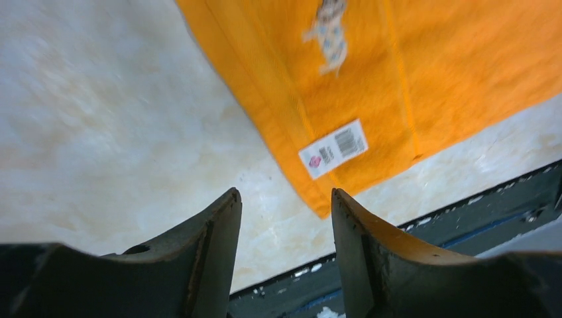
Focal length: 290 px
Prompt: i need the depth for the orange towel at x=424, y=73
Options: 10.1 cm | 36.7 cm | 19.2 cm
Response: 19.2 cm

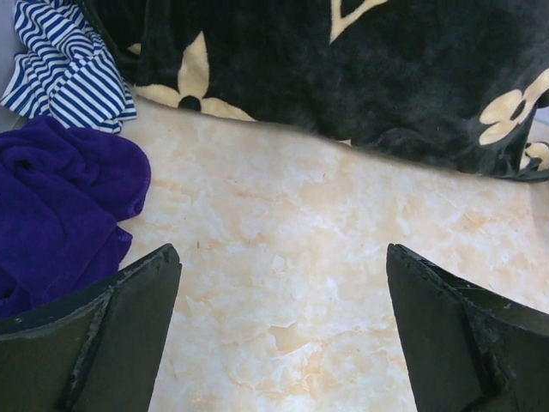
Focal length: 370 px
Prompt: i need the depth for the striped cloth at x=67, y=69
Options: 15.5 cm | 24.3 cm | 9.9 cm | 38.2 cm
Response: 38.2 cm

